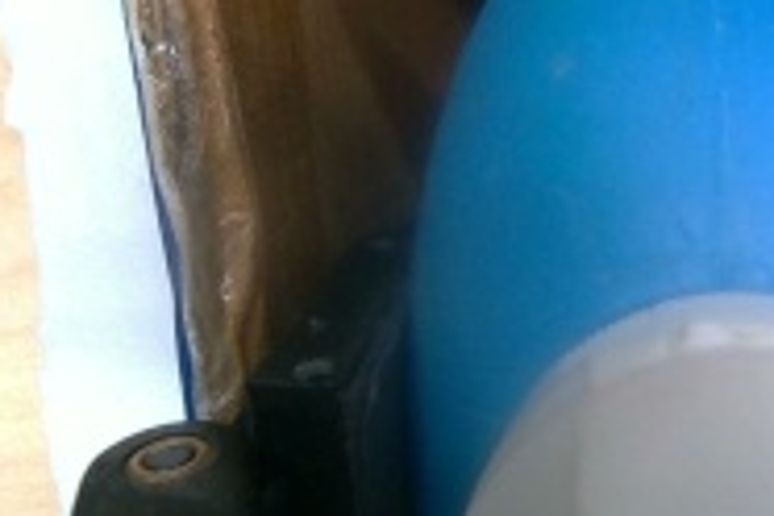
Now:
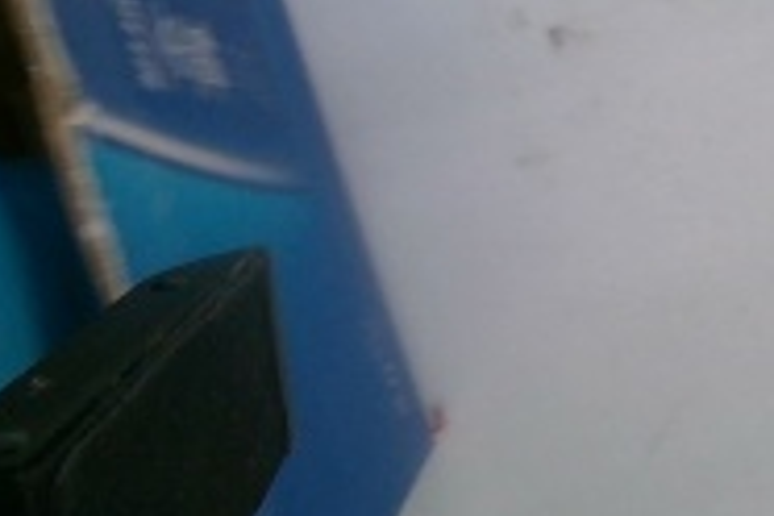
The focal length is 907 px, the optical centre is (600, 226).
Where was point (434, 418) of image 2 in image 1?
out of view
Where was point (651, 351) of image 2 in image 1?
out of view
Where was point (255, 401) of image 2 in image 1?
on the gripper
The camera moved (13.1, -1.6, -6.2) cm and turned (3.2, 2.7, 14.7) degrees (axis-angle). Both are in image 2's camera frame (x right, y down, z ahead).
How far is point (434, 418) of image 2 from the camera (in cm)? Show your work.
Match in image 1: out of view, so can't triangulate
Depth by eye ~ 31.0 cm
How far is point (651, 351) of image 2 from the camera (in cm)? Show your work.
Match in image 1: out of view, so can't triangulate
Depth by eye ~ 31.1 cm
